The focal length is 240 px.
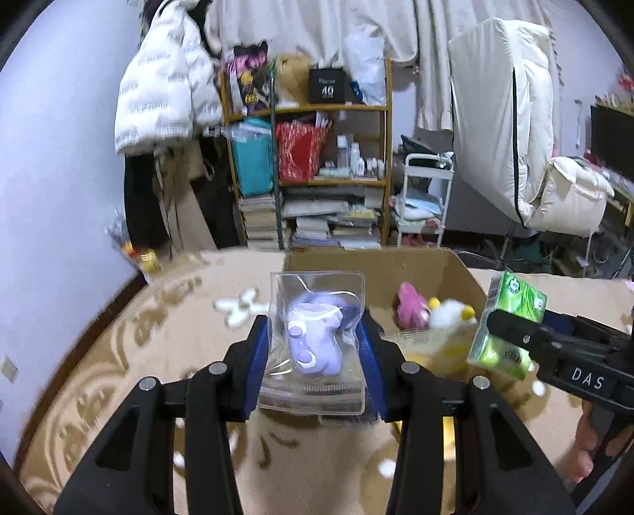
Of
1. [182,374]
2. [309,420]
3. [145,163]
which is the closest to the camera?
[309,420]

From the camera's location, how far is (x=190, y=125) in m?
0.683

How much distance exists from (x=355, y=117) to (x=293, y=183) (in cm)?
48.8

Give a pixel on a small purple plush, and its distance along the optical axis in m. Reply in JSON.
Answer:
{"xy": [315, 341], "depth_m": 0.118}

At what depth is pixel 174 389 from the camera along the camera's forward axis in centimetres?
6.4

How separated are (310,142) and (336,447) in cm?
97.8

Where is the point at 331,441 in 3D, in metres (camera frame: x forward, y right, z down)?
(0.214, 0.020, 0.201)

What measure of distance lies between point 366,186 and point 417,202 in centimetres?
25.5

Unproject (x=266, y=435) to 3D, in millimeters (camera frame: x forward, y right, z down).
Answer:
(219, -54, 200)

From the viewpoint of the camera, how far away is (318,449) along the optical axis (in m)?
0.205

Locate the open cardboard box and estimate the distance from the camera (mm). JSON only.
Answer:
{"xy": [431, 273], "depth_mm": 342}

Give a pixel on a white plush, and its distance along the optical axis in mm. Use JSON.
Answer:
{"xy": [449, 313], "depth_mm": 233}

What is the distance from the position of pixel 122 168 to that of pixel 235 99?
2.155ft

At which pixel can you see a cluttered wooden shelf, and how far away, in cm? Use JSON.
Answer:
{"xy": [309, 178], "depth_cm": 100.1}

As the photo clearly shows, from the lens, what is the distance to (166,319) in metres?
0.364

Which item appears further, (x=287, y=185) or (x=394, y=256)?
(x=287, y=185)

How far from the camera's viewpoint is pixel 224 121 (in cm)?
85.4

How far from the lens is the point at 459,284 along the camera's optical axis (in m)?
0.299

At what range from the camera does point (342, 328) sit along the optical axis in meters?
0.120

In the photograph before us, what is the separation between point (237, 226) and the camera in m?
1.169

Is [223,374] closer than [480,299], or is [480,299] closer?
[223,374]
